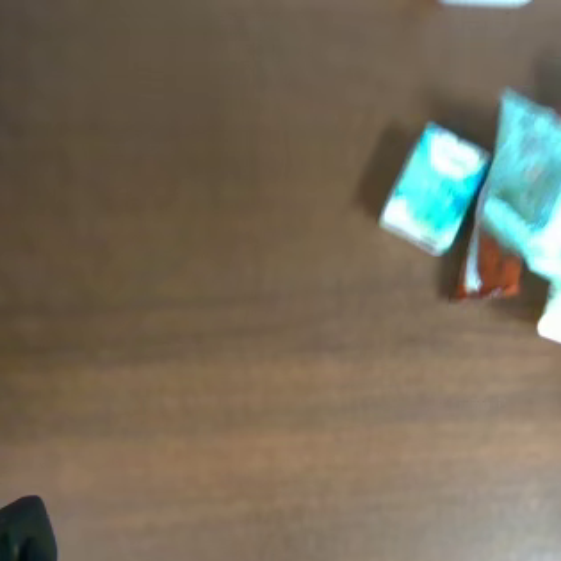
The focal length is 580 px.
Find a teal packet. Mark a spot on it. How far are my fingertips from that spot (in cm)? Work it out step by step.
Where the fingertips would meet: at (329, 526), depth ≈ 9.5 cm
Teal packet: at (439, 180), depth ≈ 40.1 cm
Ahead = object depth - fingertip depth = 40.1 - 9.5 = 30.6 cm
Right of the fingertips ≈ 7.3 cm
Down from the fingertips ≈ -13.2 cm
Straight-line distance = √(ahead² + right² + down²) = √(30.6² + 7.3² + (-13.2)²) = 34.1 cm
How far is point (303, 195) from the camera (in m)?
0.417
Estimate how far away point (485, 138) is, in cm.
44.8
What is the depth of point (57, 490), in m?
0.354
